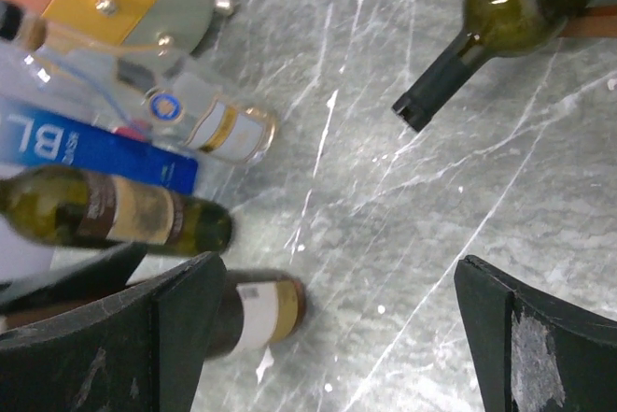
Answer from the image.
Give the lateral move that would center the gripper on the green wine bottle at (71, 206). Left: 232 millimetres.
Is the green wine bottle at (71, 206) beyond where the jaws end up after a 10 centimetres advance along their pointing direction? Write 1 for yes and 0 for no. 1
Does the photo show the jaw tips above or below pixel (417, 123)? Below.
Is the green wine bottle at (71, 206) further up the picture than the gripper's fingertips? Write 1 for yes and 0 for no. 1.
